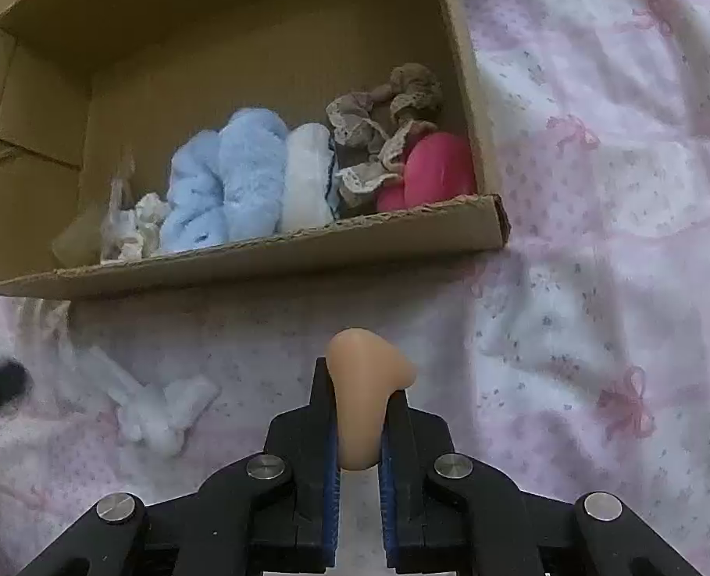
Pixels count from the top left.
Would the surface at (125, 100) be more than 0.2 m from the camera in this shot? yep
